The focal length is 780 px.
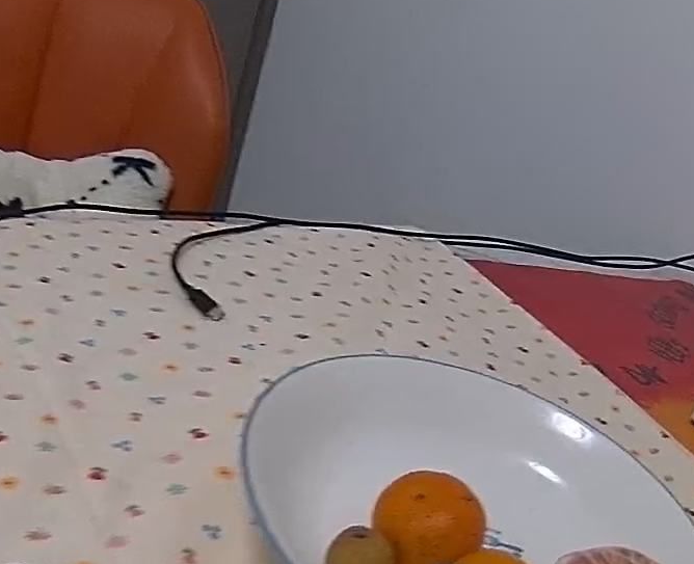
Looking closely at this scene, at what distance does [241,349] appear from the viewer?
42.2 cm

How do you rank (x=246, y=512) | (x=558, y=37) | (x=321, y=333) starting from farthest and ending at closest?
(x=558, y=37), (x=321, y=333), (x=246, y=512)

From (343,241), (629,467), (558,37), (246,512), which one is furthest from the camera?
(558,37)

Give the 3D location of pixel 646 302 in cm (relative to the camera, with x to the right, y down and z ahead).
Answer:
(32.1, 1.4, 78.5)

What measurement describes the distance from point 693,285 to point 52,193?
32.25 inches

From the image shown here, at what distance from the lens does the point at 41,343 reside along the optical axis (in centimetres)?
36.7

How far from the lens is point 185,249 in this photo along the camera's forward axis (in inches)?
20.85

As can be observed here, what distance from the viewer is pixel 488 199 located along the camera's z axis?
4.338 feet

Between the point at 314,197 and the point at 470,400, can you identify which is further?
the point at 314,197

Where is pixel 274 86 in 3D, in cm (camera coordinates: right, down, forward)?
(-16.7, -48.2, 185.8)

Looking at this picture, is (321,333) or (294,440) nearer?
(294,440)

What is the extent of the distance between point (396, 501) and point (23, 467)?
0.479ft

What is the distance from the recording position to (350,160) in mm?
1622

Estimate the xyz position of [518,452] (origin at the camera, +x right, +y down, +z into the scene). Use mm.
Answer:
(86, 82, 371)

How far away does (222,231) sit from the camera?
1.884 ft

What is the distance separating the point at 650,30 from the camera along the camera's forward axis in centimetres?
105.2

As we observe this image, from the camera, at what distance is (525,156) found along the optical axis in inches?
49.51

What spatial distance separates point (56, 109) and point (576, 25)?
0.793m

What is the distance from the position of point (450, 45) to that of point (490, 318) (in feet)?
3.081

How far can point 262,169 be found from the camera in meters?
1.894

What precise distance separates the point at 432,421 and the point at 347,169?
1.297 meters

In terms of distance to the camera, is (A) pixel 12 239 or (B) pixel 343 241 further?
(B) pixel 343 241

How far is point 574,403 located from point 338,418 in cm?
21.2
